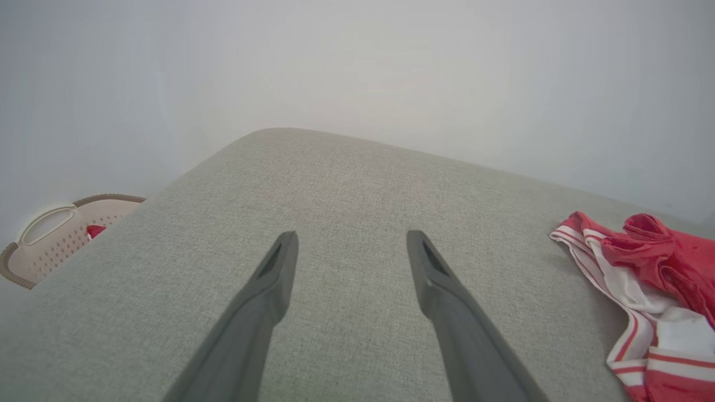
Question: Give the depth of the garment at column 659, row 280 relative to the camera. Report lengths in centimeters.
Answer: Around 21 centimeters

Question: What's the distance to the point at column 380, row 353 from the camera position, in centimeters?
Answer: Around 19 centimeters

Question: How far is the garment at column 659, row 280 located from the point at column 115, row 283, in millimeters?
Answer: Around 432 millimeters

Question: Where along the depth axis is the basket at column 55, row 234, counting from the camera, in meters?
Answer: Around 0.53 meters

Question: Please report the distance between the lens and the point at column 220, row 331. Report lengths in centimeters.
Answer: Around 6 centimeters

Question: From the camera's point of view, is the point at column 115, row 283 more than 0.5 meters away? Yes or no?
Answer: No

